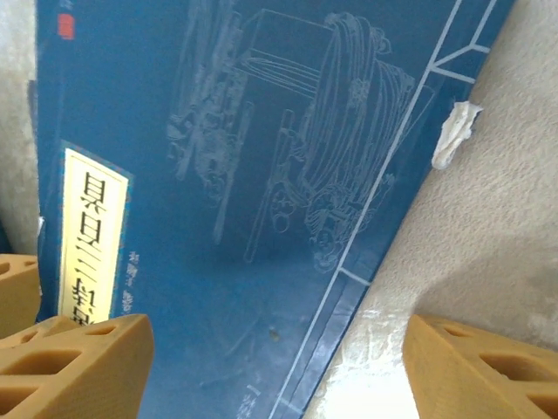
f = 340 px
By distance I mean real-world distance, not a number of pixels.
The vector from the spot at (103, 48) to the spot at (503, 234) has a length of 12.3 centimeters.
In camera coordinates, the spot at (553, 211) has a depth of 7.0 centimeters.
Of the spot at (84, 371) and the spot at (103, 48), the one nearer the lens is the spot at (84, 371).
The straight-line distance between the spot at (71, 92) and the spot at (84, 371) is 9.5 centimeters.
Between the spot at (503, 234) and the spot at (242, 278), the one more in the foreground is the spot at (503, 234).
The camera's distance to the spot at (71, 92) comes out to 11.8 centimeters.
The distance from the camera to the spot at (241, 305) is 10.5 centimeters.
